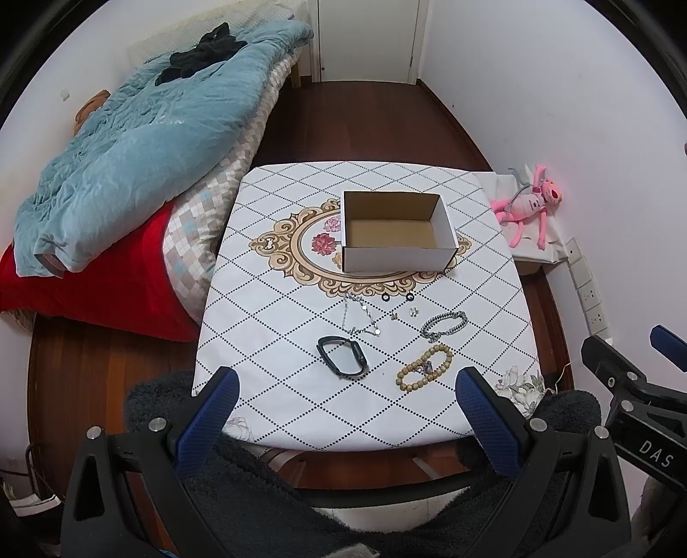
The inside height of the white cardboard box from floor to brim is 65 mm.
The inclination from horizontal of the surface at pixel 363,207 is 82°.
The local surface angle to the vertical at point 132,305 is 18°.
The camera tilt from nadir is 28°.
